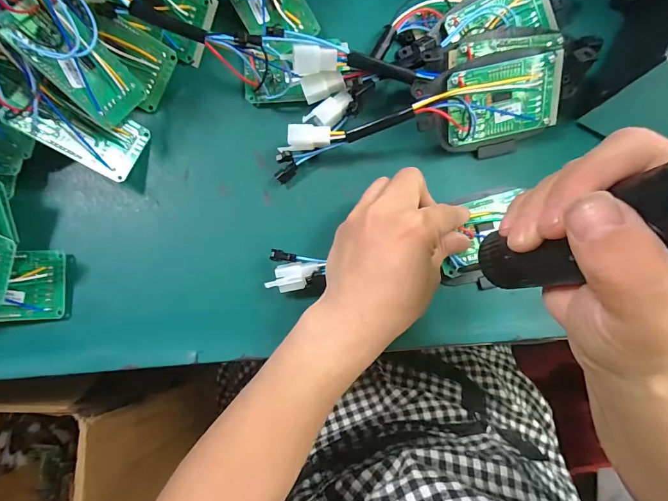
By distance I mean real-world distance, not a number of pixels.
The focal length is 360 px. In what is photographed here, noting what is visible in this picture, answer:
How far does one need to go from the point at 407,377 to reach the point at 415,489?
0.599 feet

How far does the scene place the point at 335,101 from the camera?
0.264 metres

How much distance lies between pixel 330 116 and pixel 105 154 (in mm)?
162

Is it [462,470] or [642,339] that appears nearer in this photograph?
[642,339]

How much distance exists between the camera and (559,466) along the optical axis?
0.392m

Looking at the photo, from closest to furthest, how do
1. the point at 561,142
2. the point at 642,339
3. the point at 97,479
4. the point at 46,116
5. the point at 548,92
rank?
the point at 642,339 → the point at 46,116 → the point at 548,92 → the point at 561,142 → the point at 97,479

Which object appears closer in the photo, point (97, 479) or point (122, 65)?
point (122, 65)

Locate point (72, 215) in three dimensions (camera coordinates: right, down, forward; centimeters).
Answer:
(-19.5, -2.6, 26.3)

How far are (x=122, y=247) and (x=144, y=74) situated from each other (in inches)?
5.13

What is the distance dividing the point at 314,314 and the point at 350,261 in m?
0.039

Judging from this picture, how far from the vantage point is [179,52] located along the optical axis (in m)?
0.271

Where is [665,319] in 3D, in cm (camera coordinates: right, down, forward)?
(10.2, 2.1, 11.2)

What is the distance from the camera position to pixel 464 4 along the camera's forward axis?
0.873 ft

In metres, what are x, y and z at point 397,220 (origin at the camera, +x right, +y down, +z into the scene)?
(0.035, -0.017, 0.198)

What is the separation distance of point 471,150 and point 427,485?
0.790 ft

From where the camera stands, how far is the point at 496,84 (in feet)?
0.808

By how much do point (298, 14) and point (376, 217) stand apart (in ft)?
0.594

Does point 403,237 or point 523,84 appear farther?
point 523,84

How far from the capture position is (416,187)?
221mm

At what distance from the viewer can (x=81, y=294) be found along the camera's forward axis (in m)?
0.261

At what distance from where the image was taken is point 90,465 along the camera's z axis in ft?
1.093

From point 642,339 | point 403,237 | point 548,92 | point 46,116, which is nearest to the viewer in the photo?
point 642,339

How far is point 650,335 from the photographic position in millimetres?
117
